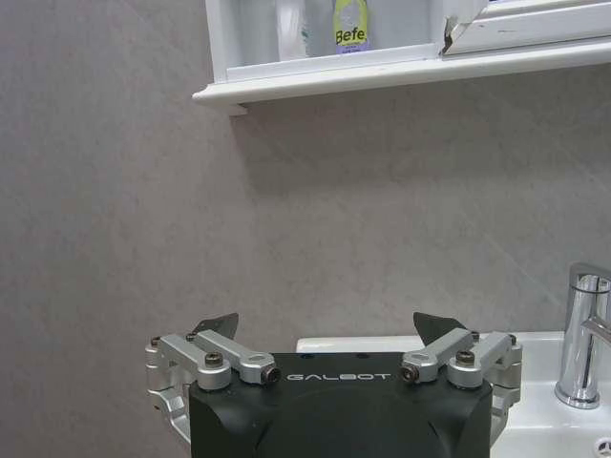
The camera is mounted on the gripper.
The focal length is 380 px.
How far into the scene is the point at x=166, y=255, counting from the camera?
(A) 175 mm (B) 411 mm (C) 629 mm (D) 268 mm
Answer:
C
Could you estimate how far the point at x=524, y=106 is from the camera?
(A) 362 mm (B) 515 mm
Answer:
B
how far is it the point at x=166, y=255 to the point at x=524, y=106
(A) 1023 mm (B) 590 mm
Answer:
B
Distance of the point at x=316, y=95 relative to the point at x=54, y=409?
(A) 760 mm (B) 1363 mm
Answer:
A
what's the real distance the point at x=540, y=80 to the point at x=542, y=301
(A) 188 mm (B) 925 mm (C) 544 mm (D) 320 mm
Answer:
D
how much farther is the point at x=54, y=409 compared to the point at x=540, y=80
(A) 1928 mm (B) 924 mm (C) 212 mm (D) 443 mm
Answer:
C
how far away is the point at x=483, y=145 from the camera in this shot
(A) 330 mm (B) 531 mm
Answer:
B
